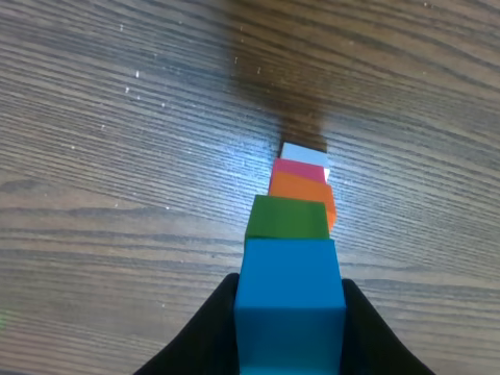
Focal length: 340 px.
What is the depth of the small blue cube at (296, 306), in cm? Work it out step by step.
True size ≈ 2.5 cm
Edge pixels: (234, 306), (345, 306)
Size in the image = 345 - 234 = 111 px
Depth = focal length · true size / size in the image = 340 · 2.5 / 111 = 7.7 cm
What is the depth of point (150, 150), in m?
0.198
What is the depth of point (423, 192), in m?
0.204
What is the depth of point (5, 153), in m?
0.202
